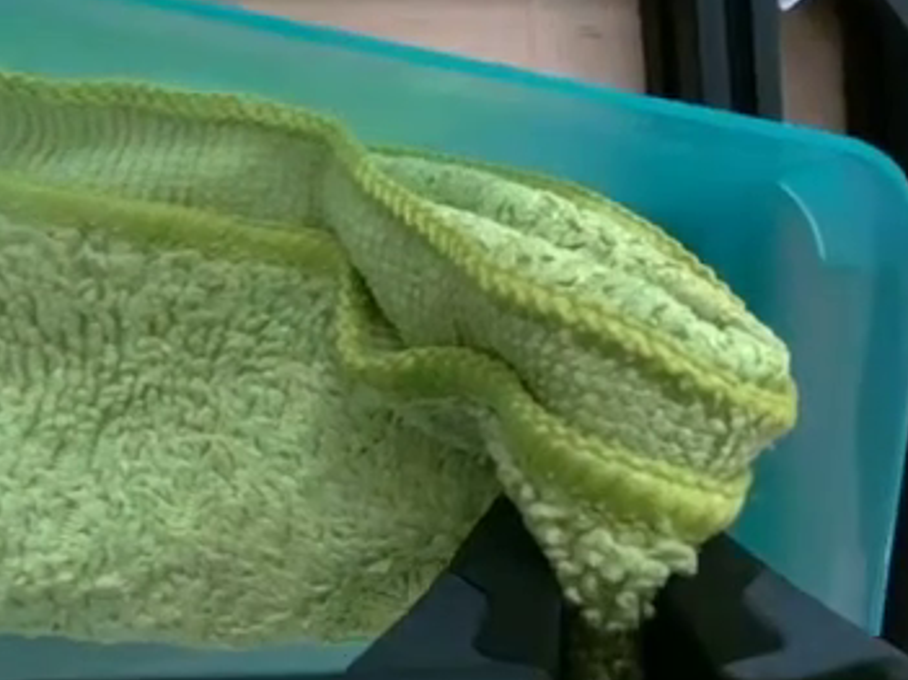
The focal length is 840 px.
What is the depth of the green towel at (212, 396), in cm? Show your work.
Physical size ≈ 7.0 cm
Opposite edges: (189, 643), (240, 100)
Size in pixels = √((240 - 189)² + (643 - 100)²) = 545 px
Depth = focal length · physical size / size in pixels = 840 · 7.0 / 545 = 10.8 cm
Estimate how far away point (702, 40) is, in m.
0.165
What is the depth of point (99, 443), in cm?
10.6
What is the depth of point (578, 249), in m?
0.090
